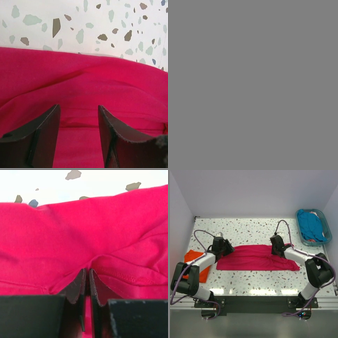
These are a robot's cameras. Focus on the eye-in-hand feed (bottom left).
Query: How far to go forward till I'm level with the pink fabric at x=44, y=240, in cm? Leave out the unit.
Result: 4.3
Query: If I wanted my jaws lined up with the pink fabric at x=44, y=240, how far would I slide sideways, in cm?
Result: left 5.4
